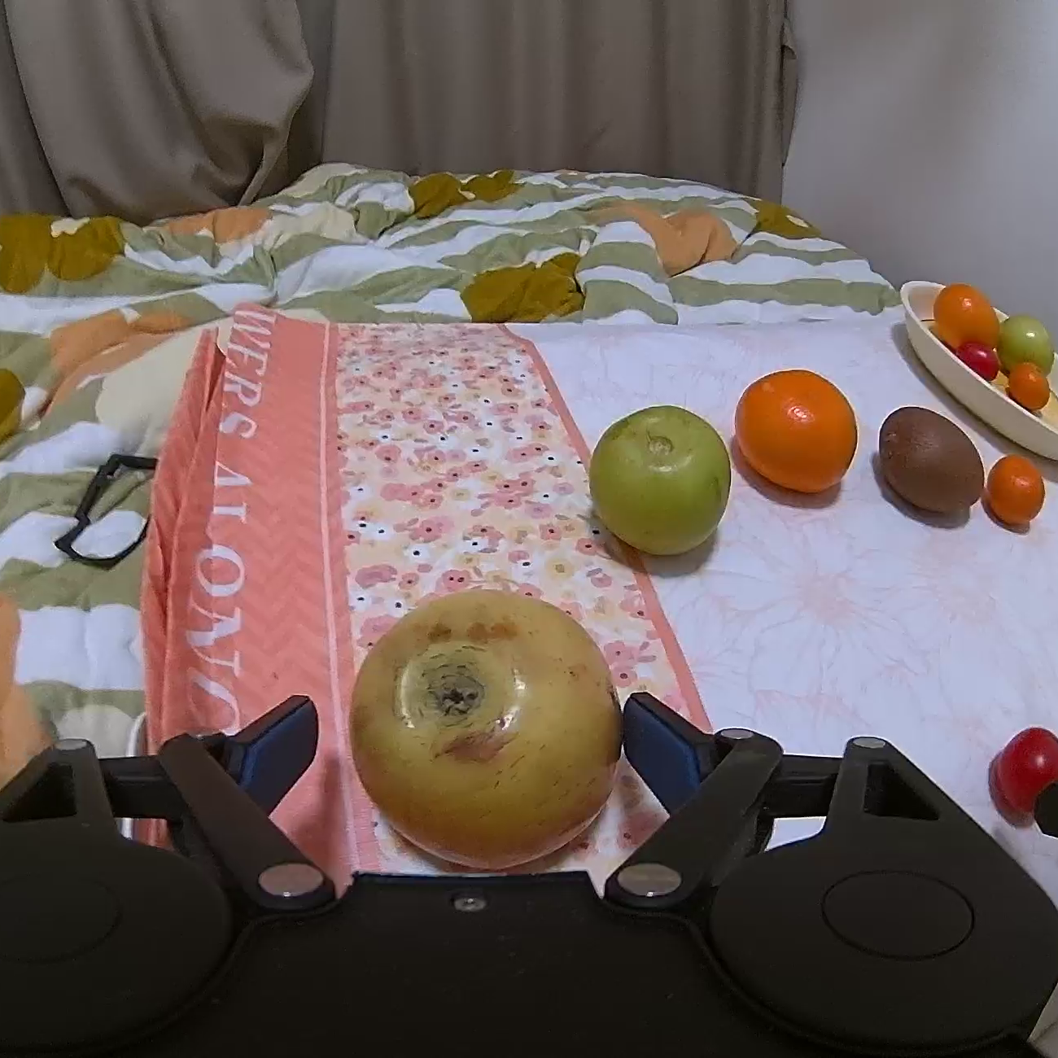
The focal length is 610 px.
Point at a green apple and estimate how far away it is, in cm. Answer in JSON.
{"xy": [662, 468], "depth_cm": 19.4}
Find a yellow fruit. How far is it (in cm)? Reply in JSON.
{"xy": [485, 725], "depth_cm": 12.5}
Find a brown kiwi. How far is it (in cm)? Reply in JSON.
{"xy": [933, 465], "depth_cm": 21.2}
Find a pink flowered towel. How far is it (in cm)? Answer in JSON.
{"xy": [345, 475], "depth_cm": 25.3}
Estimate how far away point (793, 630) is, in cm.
20.0
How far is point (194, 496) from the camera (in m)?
0.230
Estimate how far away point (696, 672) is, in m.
0.193
